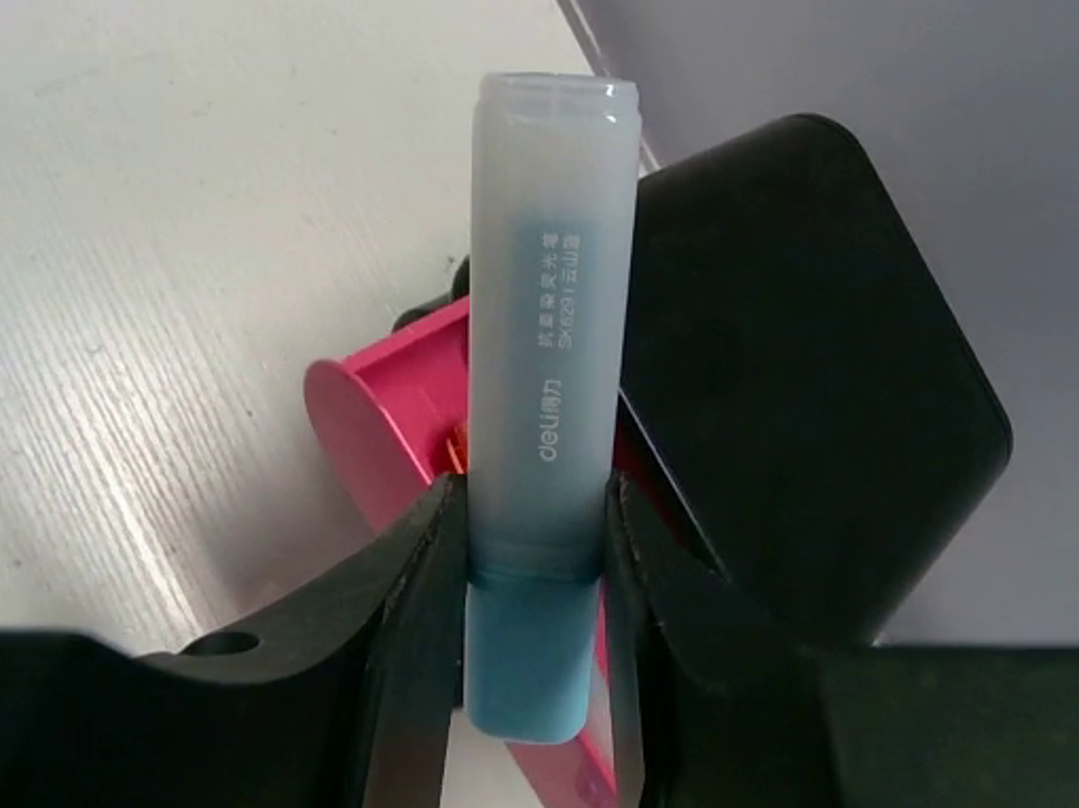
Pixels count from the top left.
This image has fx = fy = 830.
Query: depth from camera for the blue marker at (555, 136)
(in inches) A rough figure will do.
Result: 4 inches.
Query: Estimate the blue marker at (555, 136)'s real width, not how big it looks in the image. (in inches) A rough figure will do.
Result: 1 inch.
